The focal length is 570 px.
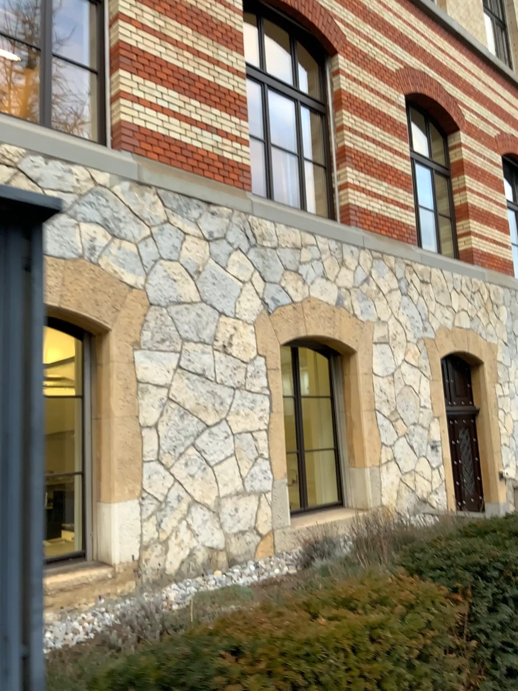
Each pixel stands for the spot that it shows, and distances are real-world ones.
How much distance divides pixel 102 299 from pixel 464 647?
360 centimetres

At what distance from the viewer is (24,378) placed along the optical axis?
52.4 inches

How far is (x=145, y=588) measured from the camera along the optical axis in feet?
14.7

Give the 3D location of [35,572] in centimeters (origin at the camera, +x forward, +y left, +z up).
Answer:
(131, 51, -53)

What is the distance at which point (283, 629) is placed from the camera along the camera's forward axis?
1.58 m

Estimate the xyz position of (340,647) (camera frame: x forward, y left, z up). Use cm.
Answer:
(157, -22, -84)

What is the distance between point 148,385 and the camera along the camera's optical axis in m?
4.82

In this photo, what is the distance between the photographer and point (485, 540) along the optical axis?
7.94 ft

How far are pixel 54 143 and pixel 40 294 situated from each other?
3.69 meters

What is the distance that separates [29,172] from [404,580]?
385 centimetres

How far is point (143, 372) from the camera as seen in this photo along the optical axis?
479 centimetres

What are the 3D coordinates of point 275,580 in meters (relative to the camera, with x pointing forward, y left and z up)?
(2.83, -0.09, -1.19)

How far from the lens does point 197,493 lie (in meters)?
4.96

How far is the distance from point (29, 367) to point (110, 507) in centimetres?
356

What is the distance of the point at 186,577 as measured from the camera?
15.1ft

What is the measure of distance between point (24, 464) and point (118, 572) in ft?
11.6

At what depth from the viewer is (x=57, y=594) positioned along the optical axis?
4191 mm
